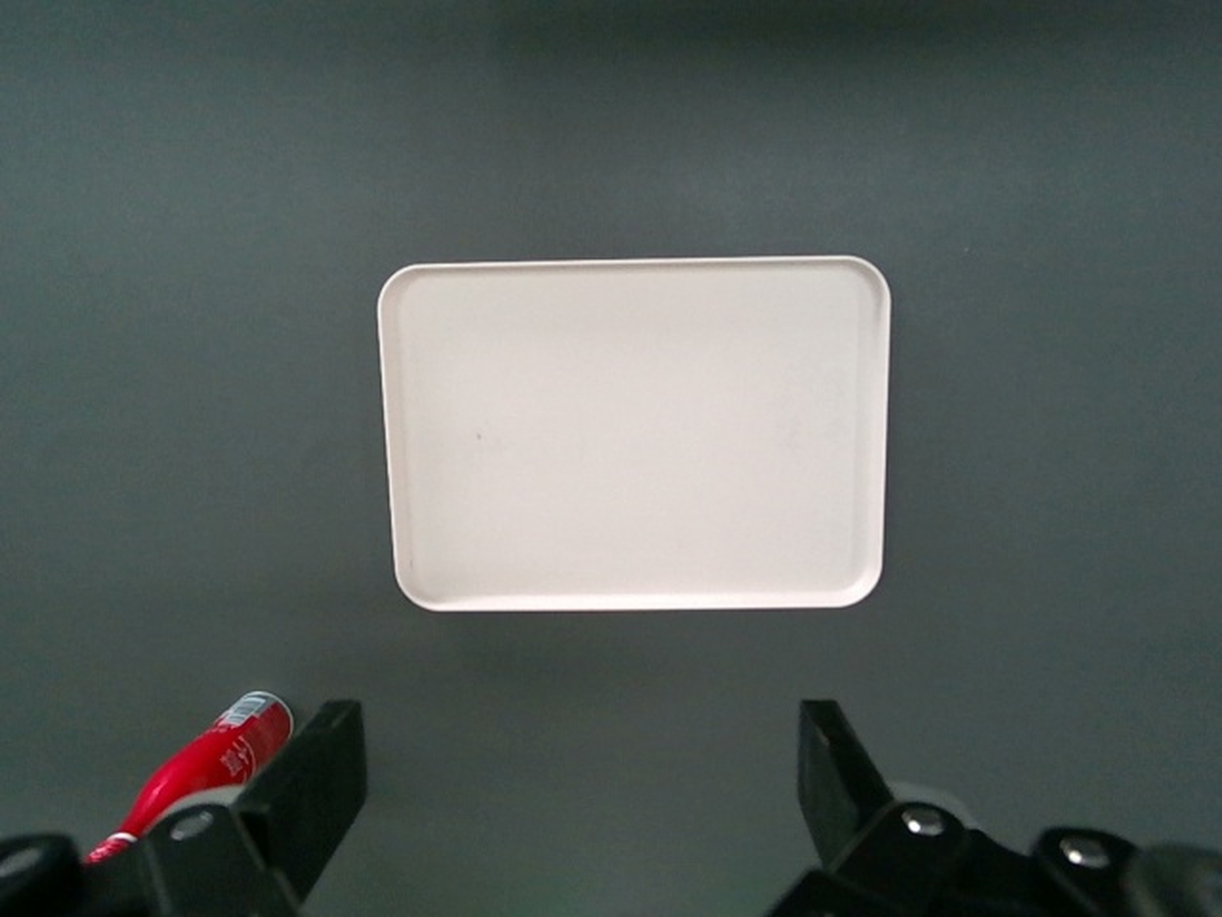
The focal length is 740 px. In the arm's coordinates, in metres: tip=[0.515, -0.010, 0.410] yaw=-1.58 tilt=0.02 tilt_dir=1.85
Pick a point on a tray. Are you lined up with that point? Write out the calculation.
Tray: at (634, 432)
Going straight down, the gripper lands at: (620, 457)
Gap right in the picture ≈ 0.011 m
Gap up in the picture ≈ 0.019 m
Picture right, in the arm's axes = (cos(yaw), sin(yaw)) = (cos(-1.58), sin(-1.58)) = (-0.009, -1.000)
Picture up, in the arm's axes = (-sin(yaw), cos(yaw)) = (1.000, -0.009)
Move = gap right * picture right + gap up * picture up = 0.011 * (-0.009, -1.000) + 0.019 * (1.000, -0.009) = (0.019, -0.011) m
New position = tip + move = (0.515, -0.010) + (0.019, -0.011) = (0.534, -0.021) m
Distance to move = sqrt(0.019^2 + (-0.011)^2) = 0.022 m
Lined up (within 0.02 m)? 0.022 >= 0.02, so no
